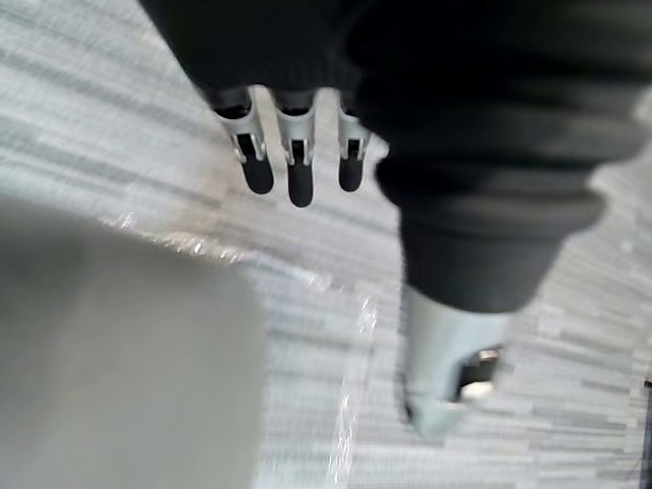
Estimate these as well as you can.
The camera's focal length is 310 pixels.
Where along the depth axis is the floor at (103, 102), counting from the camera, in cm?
49.7 centimetres
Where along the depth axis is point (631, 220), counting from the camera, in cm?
120.8 centimetres
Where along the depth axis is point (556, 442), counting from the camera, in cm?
91.4 centimetres
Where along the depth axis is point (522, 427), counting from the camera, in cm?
85.6 centimetres
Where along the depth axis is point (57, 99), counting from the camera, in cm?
47.1 centimetres
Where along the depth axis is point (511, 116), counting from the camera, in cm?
4.6 centimetres
